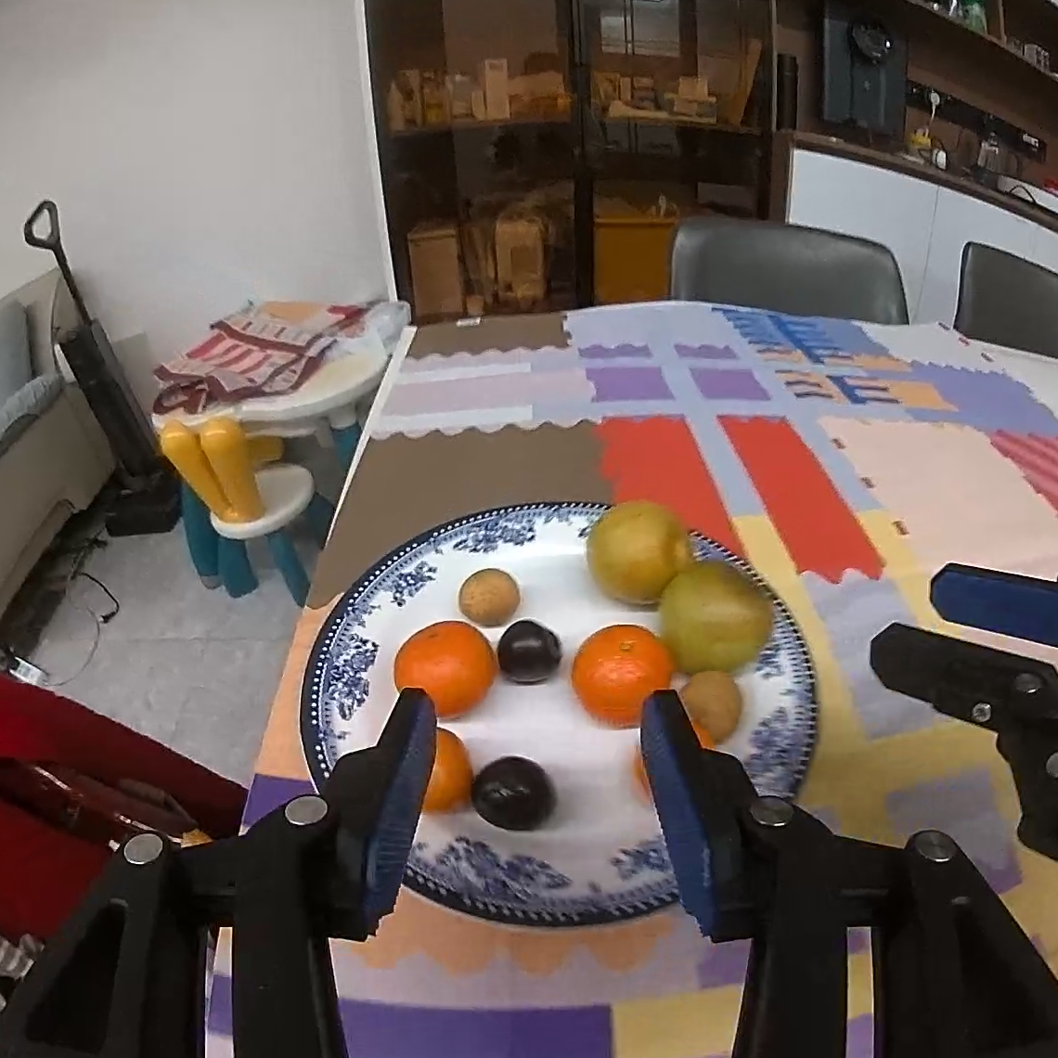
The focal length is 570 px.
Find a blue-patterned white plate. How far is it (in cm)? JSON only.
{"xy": [599, 864], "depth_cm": 17.2}
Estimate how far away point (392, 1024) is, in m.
0.137
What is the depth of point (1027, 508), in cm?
31.9
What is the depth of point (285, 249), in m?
1.285
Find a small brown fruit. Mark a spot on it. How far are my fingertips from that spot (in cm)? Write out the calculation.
Where the fingertips would meet: pixel (537, 708), depth ≈ 13.1 cm
Small brown fruit: pixel (490, 596), depth ≈ 25.3 cm
Ahead = object depth - fingertip depth = 25.3 - 13.1 = 12.2 cm
Right of the fingertips ≈ -2.1 cm
Down from the fingertips ≈ -1.9 cm
Straight-line distance = √(ahead² + right² + down²) = √(12.2² + (-2.1)² + (-1.9)²) = 12.5 cm
